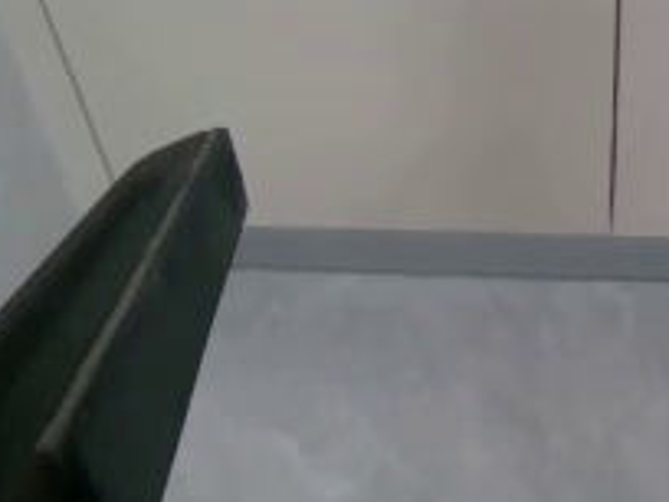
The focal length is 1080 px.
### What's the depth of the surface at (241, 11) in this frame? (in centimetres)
Roughly 79.2 cm

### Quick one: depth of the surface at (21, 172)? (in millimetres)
Roughly 881 mm

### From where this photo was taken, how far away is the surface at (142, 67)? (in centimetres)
Roughly 84.7 cm

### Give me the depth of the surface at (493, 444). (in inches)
Roughly 35.8 in

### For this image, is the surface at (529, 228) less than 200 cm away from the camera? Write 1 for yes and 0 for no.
1

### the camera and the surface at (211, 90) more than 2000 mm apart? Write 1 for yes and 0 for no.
0

